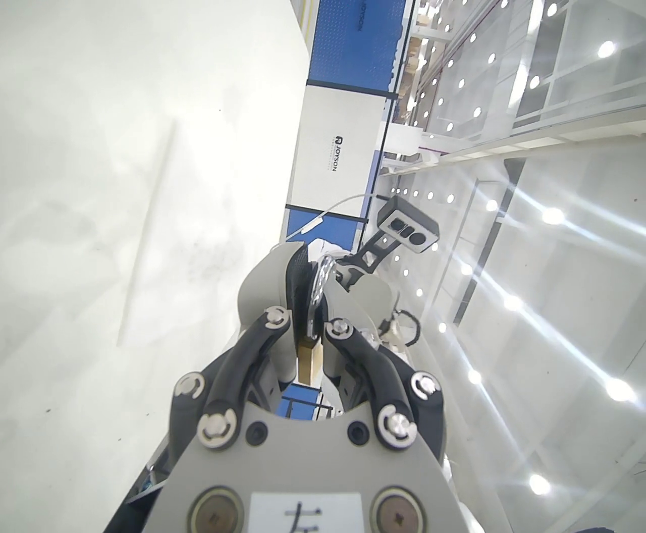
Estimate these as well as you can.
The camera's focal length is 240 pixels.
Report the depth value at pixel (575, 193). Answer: approximately 18.0 feet
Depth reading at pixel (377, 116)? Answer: approximately 8.7 feet
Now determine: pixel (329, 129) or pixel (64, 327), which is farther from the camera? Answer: pixel (329, 129)
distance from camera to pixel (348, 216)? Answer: approximately 10.1 feet
